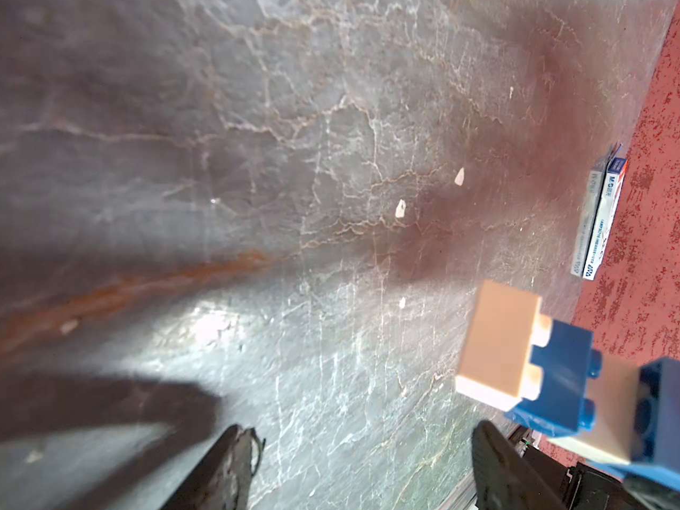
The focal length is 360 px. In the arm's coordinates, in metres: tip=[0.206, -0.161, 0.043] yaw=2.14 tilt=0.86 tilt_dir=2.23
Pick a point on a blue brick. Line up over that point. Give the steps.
Blue brick: pixel (561, 411)
Spot straight below the gripper: (281, 377)
Error right in the image ≈ 0.052 m
Error up in the image ≈ -0.007 m
Image right, in the arm's axes = (cos(yaw), sin(yaw)) = (cos(2.14), sin(2.14)) = (-0.539, 0.842)
Image up, in the arm's axes = (-sin(yaw), cos(yaw)) = (-0.842, -0.539)
Move = error right × image right + error up × image up = 0.052 × (-0.539, 0.842) + (-0.007) × (-0.842, -0.539) = (-0.022, 0.048) m
Target = tip + move = (0.206, -0.161) + (-0.022, 0.048) = (0.184, -0.113) m
Length of the move = √((-0.022)² + 0.048²) = 0.053 m
Lined up before moving (within 0.02 m)? 0.053 ≥ 0.02, so no
